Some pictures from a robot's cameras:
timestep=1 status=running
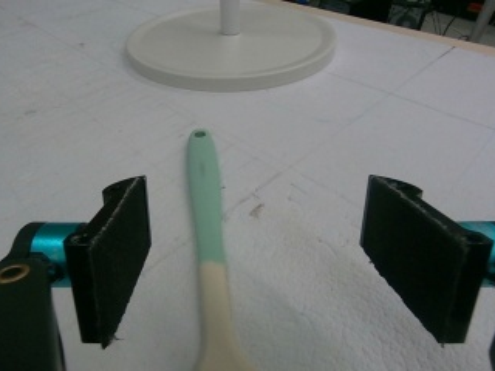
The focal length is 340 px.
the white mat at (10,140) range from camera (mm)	217
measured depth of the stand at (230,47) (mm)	304
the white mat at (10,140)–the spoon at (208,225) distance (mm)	162
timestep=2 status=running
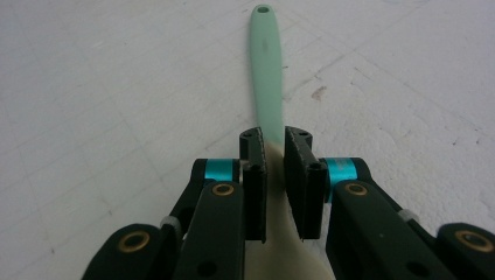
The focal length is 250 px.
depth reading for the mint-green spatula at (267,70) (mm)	139
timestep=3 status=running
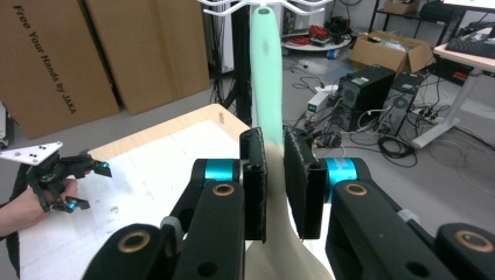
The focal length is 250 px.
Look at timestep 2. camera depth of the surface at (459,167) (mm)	107
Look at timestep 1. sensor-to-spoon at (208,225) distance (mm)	162
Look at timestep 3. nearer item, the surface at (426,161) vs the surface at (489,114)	surface at (426,161)
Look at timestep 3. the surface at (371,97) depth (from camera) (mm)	1645
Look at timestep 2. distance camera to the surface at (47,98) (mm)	136
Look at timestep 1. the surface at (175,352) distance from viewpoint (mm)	120
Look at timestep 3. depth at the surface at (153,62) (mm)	1923
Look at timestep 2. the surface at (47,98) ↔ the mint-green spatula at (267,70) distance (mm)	120
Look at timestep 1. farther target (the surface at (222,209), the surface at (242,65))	surface at (242,65)
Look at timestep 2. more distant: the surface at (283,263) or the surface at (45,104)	surface at (45,104)
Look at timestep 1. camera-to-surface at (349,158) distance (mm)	208
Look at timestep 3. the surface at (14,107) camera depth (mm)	1655
